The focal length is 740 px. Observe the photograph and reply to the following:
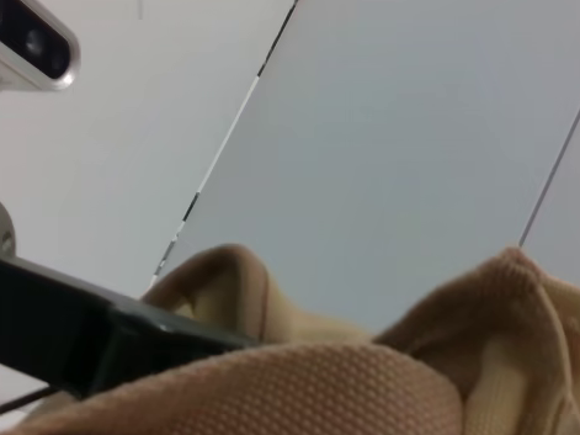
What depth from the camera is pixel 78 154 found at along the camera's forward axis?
2.430 ft

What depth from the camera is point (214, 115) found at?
0.82 m

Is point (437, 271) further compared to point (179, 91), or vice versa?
point (179, 91)

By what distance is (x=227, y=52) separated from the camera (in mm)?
818

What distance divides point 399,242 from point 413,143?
3.93 inches

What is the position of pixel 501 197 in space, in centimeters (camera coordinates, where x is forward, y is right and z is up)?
(62.4, 17.9, 1.7)

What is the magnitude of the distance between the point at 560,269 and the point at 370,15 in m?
0.37

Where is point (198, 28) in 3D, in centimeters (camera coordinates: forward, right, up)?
(79.2, -9.4, 19.6)

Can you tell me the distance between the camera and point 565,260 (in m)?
0.57

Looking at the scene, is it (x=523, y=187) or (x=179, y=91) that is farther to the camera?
(x=179, y=91)

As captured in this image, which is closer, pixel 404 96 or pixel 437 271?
pixel 437 271

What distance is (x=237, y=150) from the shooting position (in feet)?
2.74

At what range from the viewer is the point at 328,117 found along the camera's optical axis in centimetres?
77.8

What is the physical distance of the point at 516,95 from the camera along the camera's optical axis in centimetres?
65.6

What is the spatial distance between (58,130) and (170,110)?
0.12 m

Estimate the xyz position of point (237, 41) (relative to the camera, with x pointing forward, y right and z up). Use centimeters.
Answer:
(82.3, -5.7, 19.1)

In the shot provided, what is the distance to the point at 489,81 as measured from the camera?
26.72 inches

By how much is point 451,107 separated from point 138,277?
371 millimetres

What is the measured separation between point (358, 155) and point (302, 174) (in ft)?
0.22

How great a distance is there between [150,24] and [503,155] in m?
0.37

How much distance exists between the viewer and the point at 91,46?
0.73 m
